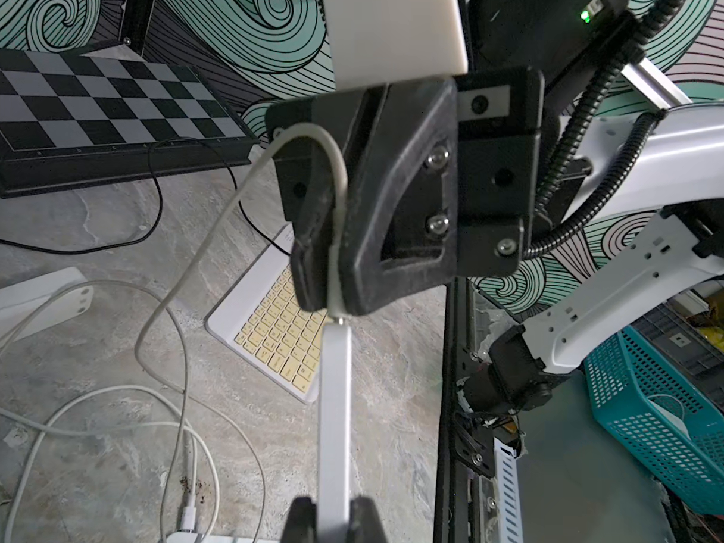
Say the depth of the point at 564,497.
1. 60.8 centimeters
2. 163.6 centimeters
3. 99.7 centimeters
1.
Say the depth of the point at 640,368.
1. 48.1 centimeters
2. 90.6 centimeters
2.
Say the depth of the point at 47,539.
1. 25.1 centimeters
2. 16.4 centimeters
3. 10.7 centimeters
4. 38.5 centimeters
1.
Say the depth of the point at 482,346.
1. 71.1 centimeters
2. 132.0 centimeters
1.
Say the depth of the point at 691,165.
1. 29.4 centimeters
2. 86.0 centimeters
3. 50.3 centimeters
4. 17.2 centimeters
1.
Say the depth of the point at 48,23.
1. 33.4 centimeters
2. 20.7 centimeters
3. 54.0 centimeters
3.
